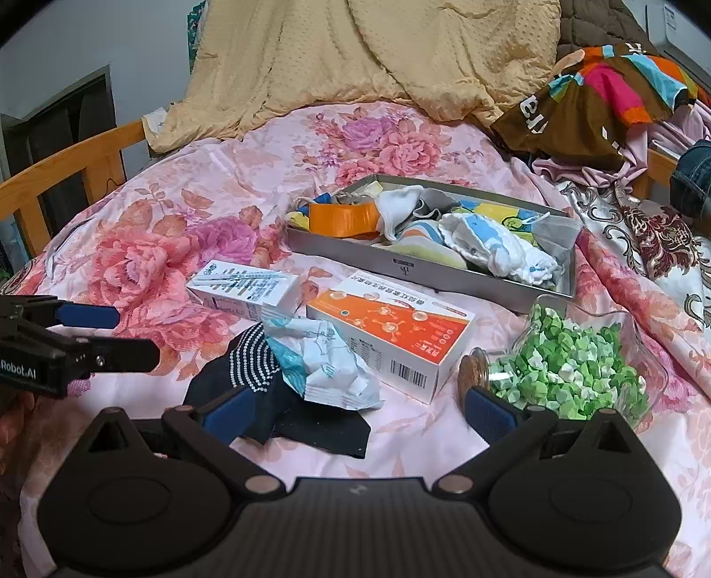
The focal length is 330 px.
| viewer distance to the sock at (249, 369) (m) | 0.241 |
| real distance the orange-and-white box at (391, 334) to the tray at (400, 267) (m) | 0.127 |
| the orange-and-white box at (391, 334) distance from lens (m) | 0.251 |
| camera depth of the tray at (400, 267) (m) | 0.359 |
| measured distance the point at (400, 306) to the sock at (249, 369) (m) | 0.135 |
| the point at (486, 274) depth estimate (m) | 0.310 |
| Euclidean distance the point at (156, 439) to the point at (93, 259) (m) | 0.334 |
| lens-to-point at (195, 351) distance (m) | 0.258 |
